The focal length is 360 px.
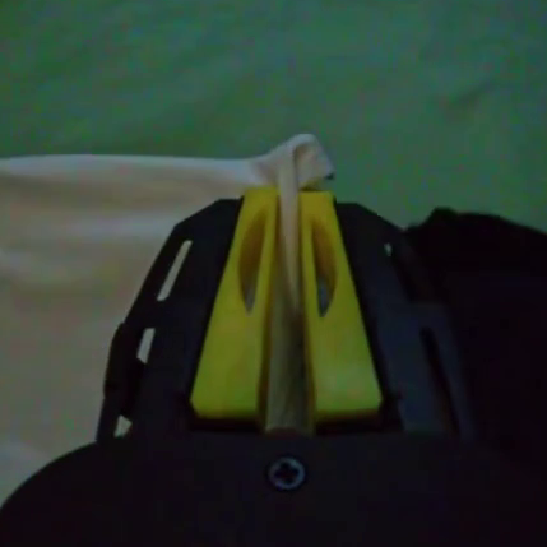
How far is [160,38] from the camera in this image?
0.427m

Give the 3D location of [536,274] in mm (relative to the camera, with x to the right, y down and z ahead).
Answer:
(174, 8, 200)

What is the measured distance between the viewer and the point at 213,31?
425mm

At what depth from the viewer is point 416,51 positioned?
383mm

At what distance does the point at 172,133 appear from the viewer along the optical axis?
0.350 m

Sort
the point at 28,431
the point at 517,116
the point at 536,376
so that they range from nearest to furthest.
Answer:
the point at 536,376 → the point at 28,431 → the point at 517,116

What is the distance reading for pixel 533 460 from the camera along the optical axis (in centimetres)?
15.0

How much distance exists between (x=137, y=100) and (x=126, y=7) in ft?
0.942

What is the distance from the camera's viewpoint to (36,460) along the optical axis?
24.1 cm

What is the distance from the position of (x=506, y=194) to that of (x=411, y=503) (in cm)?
33.7

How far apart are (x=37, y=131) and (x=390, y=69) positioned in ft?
1.474

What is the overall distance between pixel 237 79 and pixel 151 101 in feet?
0.349

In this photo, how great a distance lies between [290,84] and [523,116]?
285 millimetres

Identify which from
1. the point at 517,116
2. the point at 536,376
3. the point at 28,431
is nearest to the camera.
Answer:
the point at 536,376

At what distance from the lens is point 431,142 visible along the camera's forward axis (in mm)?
323

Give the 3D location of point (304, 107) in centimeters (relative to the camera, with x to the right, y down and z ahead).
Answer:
(3.1, -17.5, 35.2)

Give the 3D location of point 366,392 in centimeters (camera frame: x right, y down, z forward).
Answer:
(1.8, 2.3, 6.7)

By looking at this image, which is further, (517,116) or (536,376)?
(517,116)

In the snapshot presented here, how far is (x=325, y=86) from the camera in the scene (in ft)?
1.191

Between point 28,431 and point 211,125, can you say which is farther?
point 211,125

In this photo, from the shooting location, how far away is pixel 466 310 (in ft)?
0.622

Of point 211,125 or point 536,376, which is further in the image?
point 211,125

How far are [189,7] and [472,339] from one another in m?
0.594
